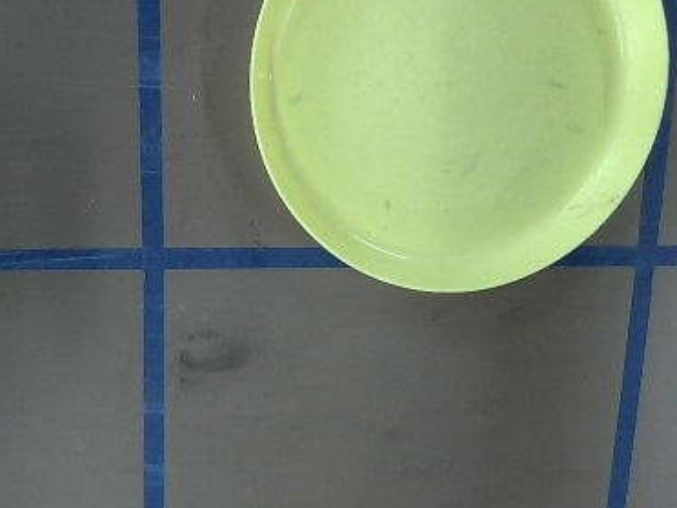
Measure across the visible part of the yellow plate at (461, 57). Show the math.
Physical span ≈ 18.6 cm
Edge pixels: (252, 85), (665, 85)
Span in the image = 665 - 252 = 413 px
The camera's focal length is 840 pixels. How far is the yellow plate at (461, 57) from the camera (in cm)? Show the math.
Depth = focal length * physical span / span in the image = 840 * 18.6 / 413 = 37.8 cm
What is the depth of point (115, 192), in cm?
38.7
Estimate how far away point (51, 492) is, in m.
0.416
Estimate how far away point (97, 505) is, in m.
0.420
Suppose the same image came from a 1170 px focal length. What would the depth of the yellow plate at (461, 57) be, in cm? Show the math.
Depth = focal length * physical span / span in the image = 1170 * 18.6 / 413 = 52.7 cm
